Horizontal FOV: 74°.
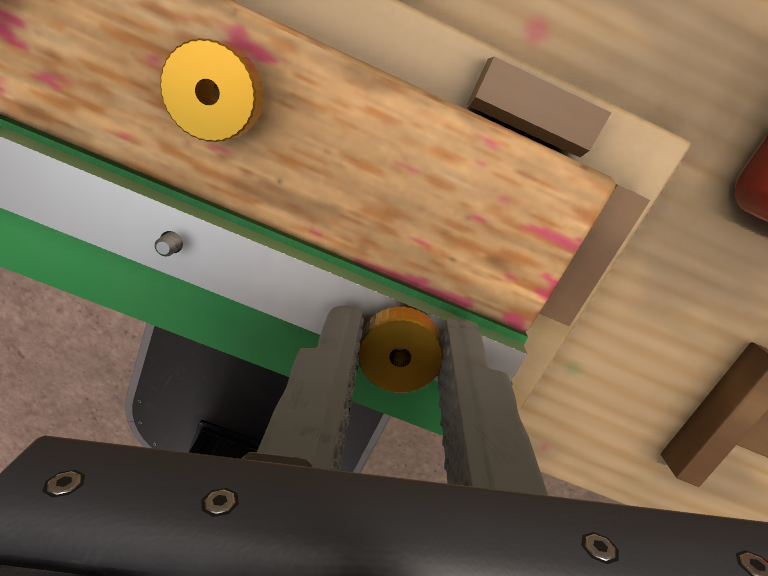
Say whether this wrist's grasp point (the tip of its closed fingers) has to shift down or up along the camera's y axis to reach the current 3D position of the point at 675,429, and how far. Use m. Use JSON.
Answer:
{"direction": "down", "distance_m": 0.046}

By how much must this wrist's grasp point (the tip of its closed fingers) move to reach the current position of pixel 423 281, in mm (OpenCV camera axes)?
(8, -19, 6)

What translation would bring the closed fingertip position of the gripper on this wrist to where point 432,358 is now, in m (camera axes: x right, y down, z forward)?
(0.009, 0.004, -0.011)

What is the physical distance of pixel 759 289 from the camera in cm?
20.0

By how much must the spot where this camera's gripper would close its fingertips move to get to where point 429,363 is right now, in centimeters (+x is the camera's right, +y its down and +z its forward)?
(0.8, 0.6, -1.0)

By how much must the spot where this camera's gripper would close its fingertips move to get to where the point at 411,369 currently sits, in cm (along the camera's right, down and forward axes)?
(0.3, 0.8, -0.9)

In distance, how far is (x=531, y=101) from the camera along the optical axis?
155 mm

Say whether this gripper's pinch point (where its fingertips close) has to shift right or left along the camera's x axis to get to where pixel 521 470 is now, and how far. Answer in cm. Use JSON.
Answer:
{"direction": "right", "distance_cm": 2.1}

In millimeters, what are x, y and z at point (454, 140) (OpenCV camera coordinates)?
(21, -44, 151)

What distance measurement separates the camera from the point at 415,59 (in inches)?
6.44

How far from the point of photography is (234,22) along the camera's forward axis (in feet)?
0.466

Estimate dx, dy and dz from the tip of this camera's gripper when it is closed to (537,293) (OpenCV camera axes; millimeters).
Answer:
(46, -15, 5)

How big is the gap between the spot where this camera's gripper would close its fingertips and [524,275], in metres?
0.046

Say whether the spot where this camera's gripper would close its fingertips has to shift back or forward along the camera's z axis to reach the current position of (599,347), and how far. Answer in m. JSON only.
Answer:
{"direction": "forward", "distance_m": 0.050}

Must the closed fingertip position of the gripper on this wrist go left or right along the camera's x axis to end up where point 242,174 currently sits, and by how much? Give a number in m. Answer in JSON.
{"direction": "left", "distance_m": 0.050}

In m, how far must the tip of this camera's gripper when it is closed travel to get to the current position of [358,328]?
0.022

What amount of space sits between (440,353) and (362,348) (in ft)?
0.077

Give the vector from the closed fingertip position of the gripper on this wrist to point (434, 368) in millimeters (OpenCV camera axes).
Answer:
(10, 8, -10)

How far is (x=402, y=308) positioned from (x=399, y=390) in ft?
0.084

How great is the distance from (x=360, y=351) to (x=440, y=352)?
0.94 inches
